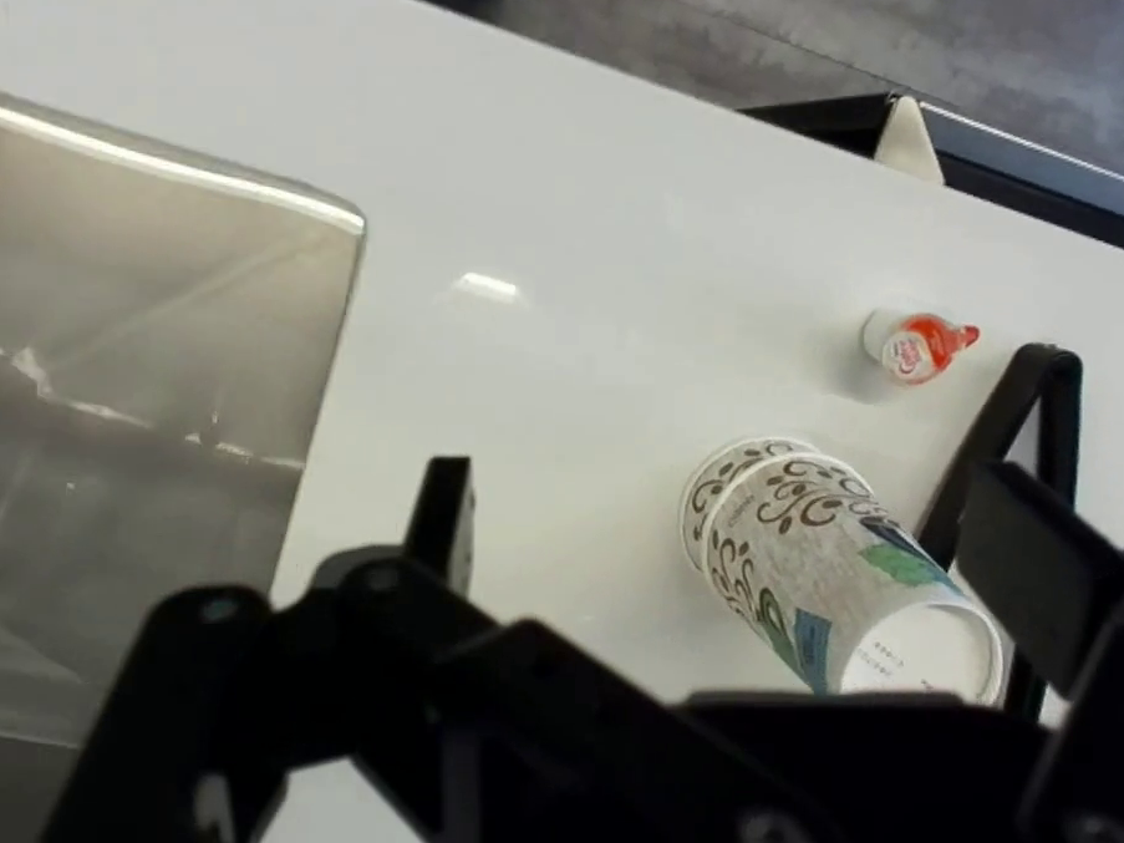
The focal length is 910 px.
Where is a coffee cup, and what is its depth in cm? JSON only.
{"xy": [798, 543], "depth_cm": 35.9}
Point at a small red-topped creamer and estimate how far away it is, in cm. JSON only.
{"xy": [915, 346], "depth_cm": 40.9}
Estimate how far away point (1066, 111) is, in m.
1.299
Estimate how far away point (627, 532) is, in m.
0.445
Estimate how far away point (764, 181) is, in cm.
41.0
